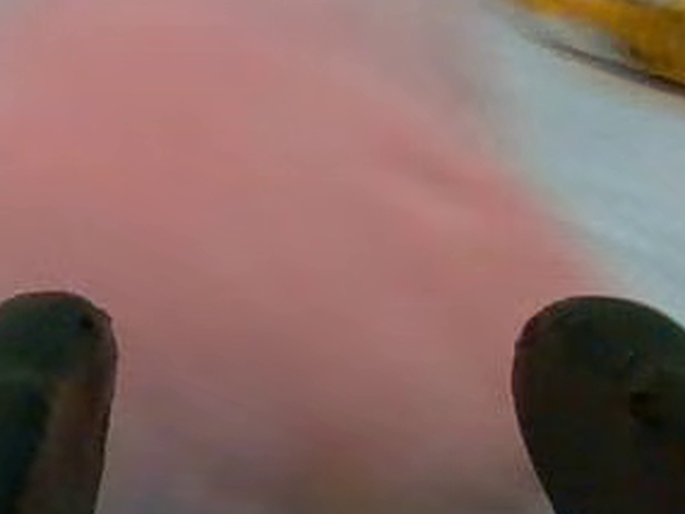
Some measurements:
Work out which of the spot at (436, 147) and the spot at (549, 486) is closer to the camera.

spot at (549, 486)

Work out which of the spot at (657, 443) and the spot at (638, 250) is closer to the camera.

spot at (657, 443)

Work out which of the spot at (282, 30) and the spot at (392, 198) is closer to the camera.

spot at (392, 198)

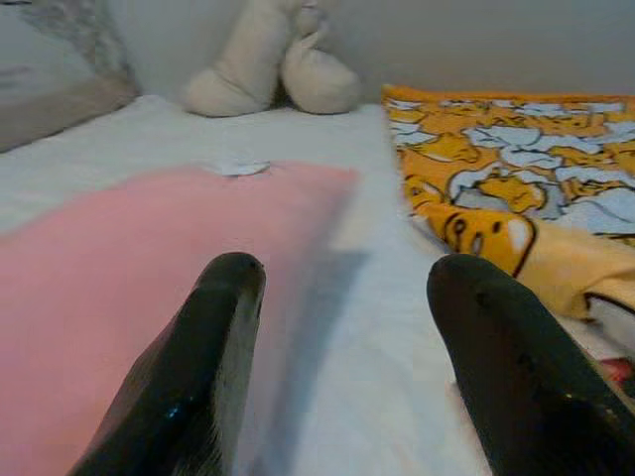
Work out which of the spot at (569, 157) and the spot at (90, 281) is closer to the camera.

spot at (90, 281)

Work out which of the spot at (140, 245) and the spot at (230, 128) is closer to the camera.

spot at (140, 245)

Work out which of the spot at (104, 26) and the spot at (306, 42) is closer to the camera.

spot at (306, 42)

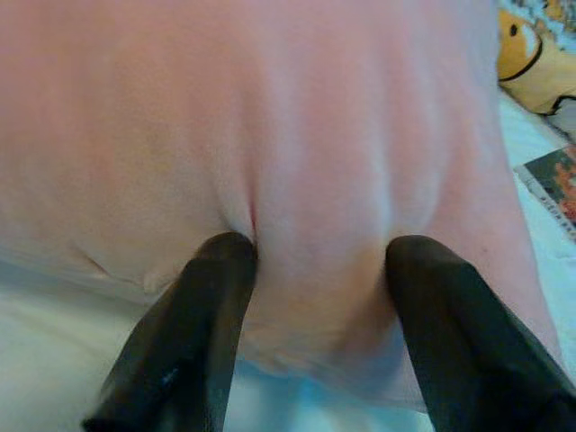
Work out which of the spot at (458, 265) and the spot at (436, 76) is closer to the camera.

spot at (458, 265)

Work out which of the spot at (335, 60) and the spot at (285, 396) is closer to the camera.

spot at (335, 60)

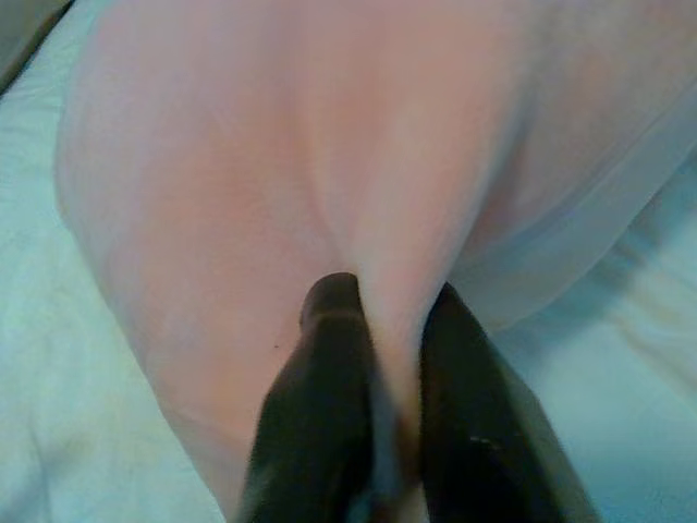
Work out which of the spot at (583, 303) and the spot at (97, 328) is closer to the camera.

spot at (583, 303)

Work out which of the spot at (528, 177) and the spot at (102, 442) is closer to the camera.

spot at (528, 177)

